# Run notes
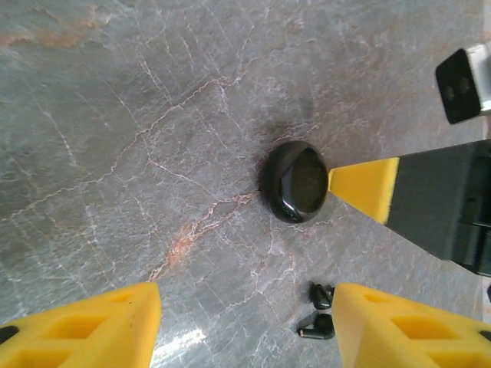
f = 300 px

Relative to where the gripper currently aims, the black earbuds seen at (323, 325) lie 5.6 centimetres right and 11.2 centimetres down.
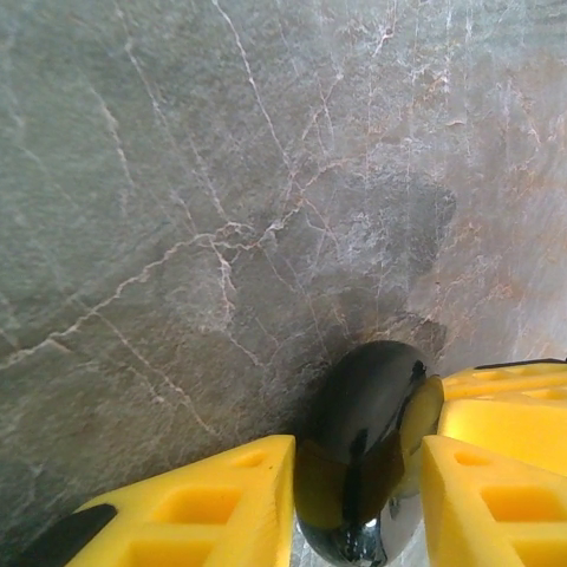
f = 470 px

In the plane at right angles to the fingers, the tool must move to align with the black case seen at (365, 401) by 0.1 centimetres right and 1.1 centimetres up.
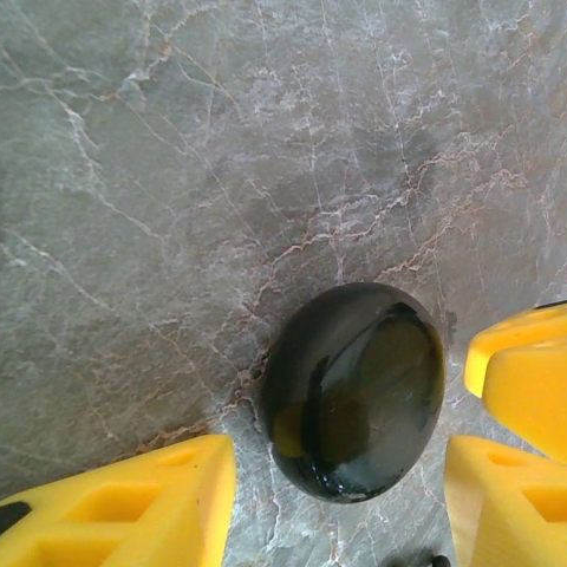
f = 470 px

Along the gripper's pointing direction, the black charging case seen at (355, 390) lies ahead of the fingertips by 0.6 centimetres.
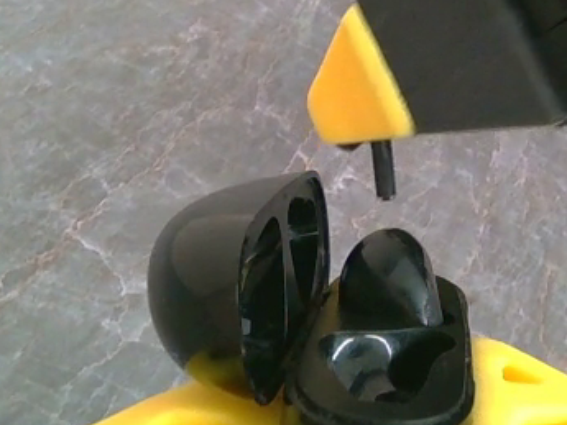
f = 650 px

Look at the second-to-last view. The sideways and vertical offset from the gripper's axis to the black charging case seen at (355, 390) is 0.4 centimetres right and 1.2 centimetres up.
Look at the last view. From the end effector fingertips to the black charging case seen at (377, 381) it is 1.8 centimetres.
